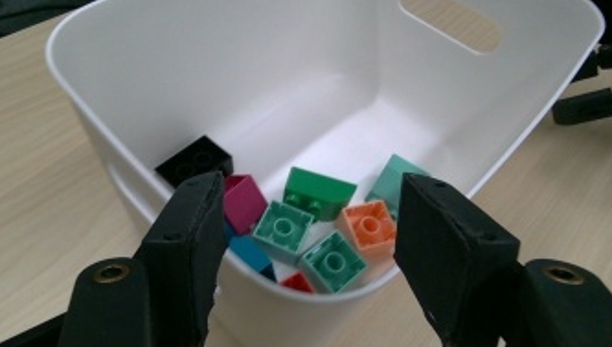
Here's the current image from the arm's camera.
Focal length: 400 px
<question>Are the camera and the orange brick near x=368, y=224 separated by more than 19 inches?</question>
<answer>no</answer>
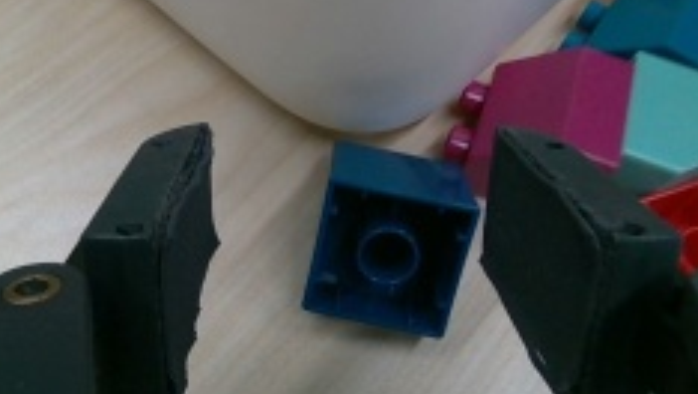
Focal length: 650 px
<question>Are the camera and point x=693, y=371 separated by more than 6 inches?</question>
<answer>no</answer>
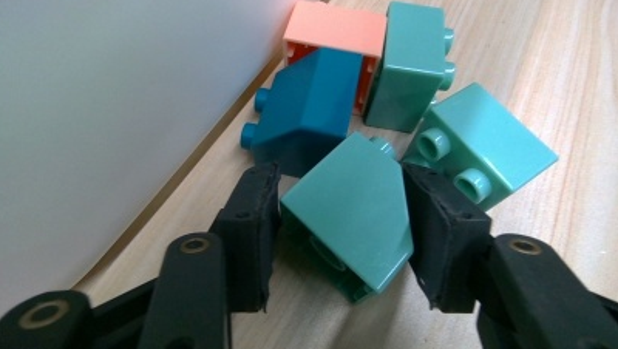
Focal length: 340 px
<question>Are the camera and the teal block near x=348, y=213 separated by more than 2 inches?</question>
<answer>yes</answer>
